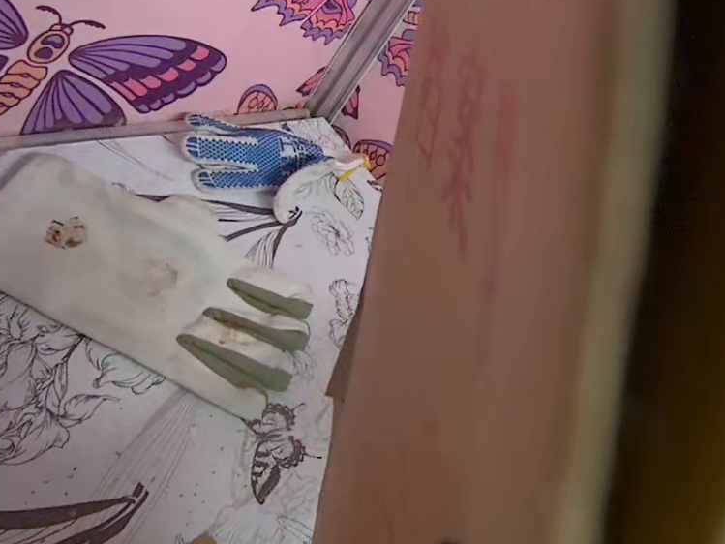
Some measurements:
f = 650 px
Question: If I'm looking through this camera, how far away is the surface at (9,421)?
Answer: roughly 446 mm

Question: Say the depth of the surface at (214,421).
Answer: roughly 518 mm

Question: Can you tell how far the surface at (106,267) is from the camera?
Answer: roughly 544 mm

Question: So how far away from us is the surface at (312,40) in this picture?
Answer: roughly 793 mm

Question: How far into the scene is the surface at (41,502), counting from the camera?
Answer: roughly 428 mm

Question: Could you estimate how far the surface at (301,450) is from the camera?
Answer: roughly 543 mm

Question: Compute the depth of the surface at (245,275) in camera coordinates.
Answer: roughly 604 mm

Question: how far is the surface at (9,421) from the surface at (106,267) in real life
Answer: roughly 132 mm

